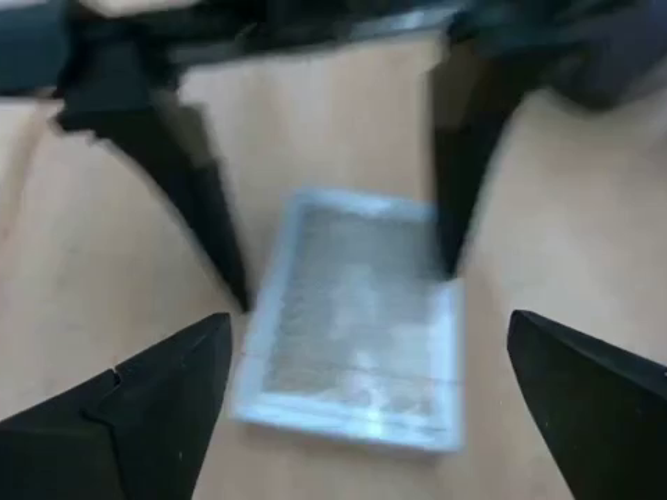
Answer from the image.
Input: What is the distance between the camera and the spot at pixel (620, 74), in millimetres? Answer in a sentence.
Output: Seen from the camera, the spot at pixel (620, 74) lies at a depth of 233 millimetres.
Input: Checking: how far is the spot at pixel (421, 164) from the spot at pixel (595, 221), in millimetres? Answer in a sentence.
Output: Taking depth into account, the spot at pixel (421, 164) and the spot at pixel (595, 221) are 84 millimetres apart.
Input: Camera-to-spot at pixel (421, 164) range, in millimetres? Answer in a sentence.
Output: The camera sees the spot at pixel (421, 164) at a depth of 219 millimetres.
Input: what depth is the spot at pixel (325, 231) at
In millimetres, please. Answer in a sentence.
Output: From the look of it, the spot at pixel (325, 231) is 181 millimetres from the camera.
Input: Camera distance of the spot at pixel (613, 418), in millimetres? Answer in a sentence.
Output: From the lens, the spot at pixel (613, 418) is about 72 millimetres away.
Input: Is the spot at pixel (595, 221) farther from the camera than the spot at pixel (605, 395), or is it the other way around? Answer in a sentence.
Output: For the spot at pixel (595, 221) versus the spot at pixel (605, 395), the deeper object is the spot at pixel (595, 221).
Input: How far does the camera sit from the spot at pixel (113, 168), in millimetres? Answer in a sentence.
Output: In this image, the depth of the spot at pixel (113, 168) is roughly 198 millimetres.
